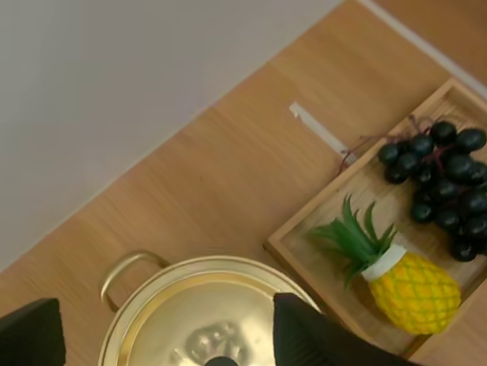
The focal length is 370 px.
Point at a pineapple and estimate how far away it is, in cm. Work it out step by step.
Pixel: (413, 291)
Endpoints: (334, 220), (444, 326)
Apparent size = sqrt((444 - 334)**2 + (326 - 220)**2) = 153 px
Real size ~ 11.4 cm
Distance from the camera = focal length * real size / apparent size = 370 * 11.4 / 153 = 27.6 cm
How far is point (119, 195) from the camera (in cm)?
36.7
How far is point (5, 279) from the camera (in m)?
0.35
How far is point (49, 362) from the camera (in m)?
0.11
